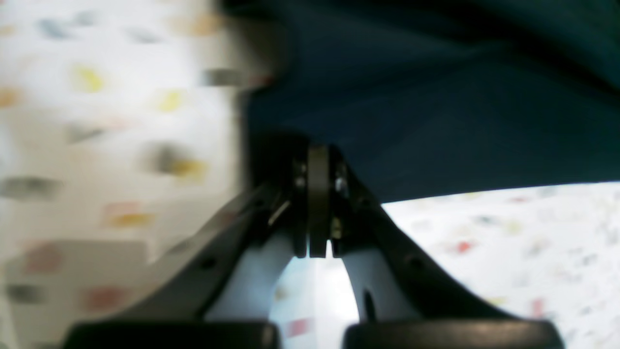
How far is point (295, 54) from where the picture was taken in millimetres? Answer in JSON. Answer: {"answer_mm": 110}
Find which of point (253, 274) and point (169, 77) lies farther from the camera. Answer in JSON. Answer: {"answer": "point (169, 77)"}
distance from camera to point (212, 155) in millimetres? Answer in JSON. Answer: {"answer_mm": 101}
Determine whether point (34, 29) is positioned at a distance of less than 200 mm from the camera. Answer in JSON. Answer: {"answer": true}
